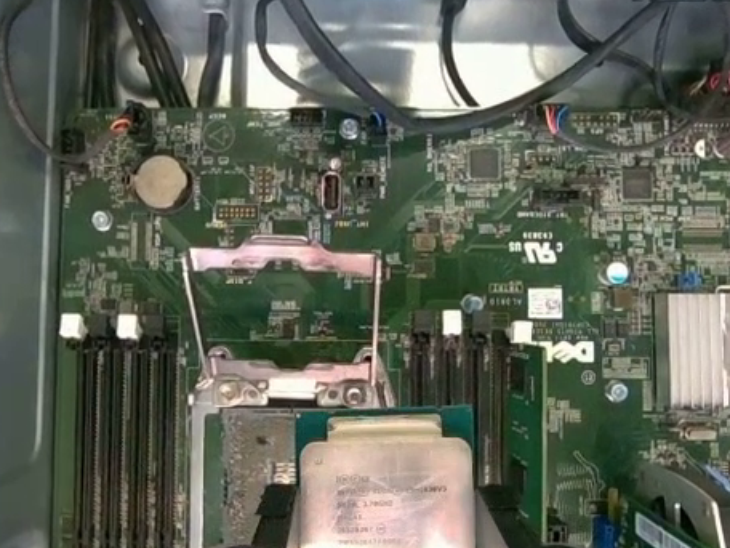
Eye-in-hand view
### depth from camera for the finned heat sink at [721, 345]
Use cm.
22.7 centimeters

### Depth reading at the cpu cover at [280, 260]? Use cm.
24.1 centimeters

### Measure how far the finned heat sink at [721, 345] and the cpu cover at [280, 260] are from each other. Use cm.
16.2 centimeters

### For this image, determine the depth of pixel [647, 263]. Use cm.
24.1 centimeters

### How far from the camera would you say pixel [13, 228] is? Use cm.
21.3 centimeters

